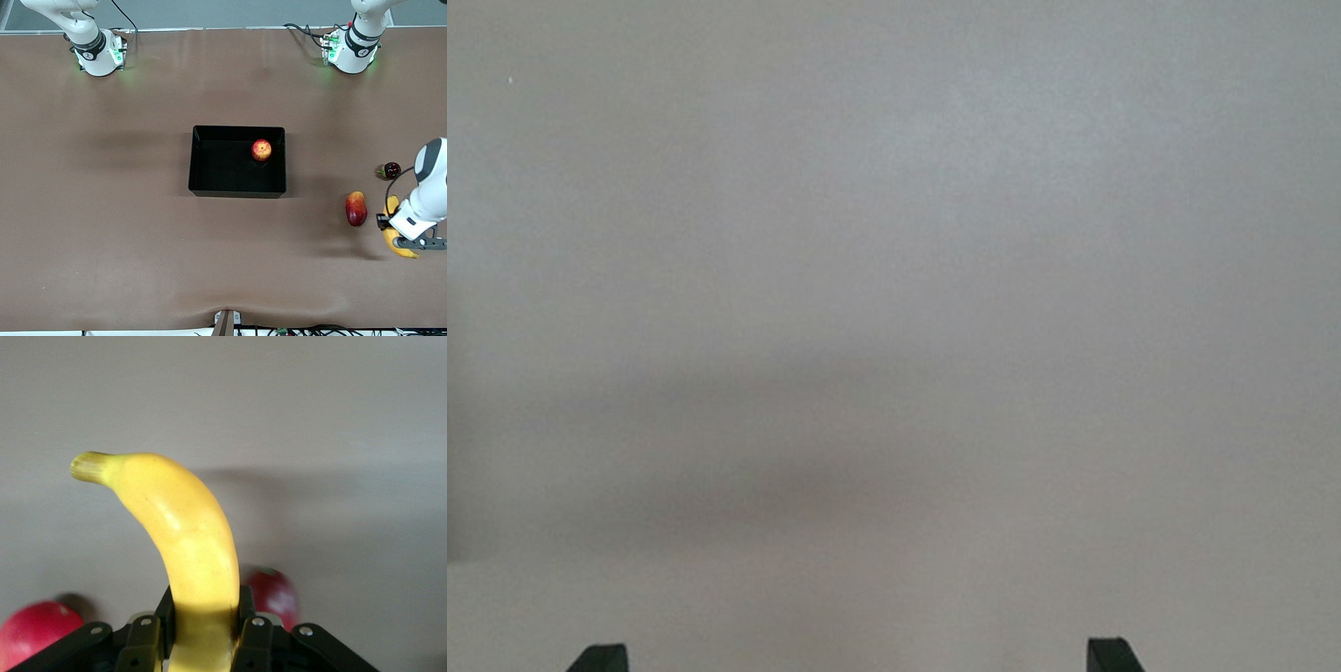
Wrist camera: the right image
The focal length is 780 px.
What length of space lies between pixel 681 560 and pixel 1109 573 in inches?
15.06

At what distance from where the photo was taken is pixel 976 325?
0.653 meters

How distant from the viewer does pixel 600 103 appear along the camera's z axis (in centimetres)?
63.0

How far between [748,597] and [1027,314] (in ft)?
1.151

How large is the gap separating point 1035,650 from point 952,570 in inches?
4.32

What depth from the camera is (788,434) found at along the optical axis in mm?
666

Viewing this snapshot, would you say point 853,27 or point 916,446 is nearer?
point 853,27

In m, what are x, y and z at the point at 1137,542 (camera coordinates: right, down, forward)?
(0.217, 0.184, 0.677)

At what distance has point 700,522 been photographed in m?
0.677

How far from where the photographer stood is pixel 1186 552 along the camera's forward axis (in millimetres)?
678

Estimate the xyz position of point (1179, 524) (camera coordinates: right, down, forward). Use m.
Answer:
(0.254, 0.168, 0.675)

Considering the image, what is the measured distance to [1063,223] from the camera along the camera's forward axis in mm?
641

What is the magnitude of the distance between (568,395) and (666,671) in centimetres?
26.6

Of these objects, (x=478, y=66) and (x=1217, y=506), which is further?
(x=1217, y=506)

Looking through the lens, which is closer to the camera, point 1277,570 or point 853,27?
point 853,27

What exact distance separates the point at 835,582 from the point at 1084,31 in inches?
20.01

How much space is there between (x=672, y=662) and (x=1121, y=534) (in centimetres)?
42.2

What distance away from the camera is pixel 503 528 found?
679 millimetres

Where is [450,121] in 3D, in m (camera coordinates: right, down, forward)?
(-0.355, -0.171, 0.633)

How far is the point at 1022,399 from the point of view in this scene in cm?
66.1

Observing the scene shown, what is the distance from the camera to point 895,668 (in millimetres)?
695
